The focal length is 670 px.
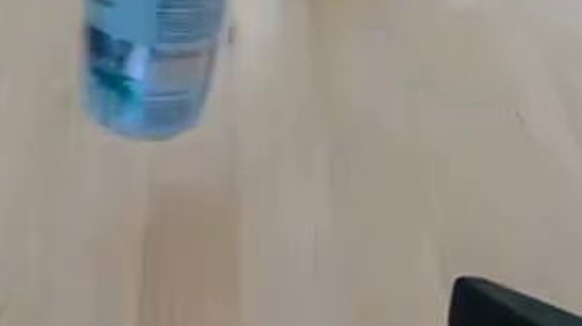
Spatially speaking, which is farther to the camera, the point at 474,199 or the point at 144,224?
the point at 474,199

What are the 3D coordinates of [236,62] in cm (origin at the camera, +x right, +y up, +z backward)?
(-3.4, 6.0, -40.5)

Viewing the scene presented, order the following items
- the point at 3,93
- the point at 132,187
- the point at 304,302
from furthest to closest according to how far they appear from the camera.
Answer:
the point at 3,93 → the point at 132,187 → the point at 304,302

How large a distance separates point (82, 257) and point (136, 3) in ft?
0.40

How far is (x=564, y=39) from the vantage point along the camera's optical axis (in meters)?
0.47

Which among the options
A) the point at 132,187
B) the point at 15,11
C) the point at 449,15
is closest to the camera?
the point at 132,187

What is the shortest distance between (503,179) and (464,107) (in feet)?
0.17

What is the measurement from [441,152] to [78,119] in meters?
0.20

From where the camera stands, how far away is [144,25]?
252 mm

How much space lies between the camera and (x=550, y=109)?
41.8 centimetres

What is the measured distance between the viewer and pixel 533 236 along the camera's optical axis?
1.157 ft

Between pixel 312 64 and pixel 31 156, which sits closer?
pixel 31 156

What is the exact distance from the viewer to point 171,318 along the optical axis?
0.29 meters

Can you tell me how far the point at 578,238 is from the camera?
35.7 cm

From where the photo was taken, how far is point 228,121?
37.1cm

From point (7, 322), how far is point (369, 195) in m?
0.19

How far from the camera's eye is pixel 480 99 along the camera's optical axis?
0.41 metres

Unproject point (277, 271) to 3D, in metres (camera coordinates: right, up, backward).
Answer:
(-0.007, -0.050, -0.312)

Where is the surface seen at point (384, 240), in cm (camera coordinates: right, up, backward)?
(4.3, -3.8, -33.5)

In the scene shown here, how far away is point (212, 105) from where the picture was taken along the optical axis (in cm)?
37.7

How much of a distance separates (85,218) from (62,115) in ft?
0.24

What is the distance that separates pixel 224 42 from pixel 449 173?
0.15m

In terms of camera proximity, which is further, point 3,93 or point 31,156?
point 3,93
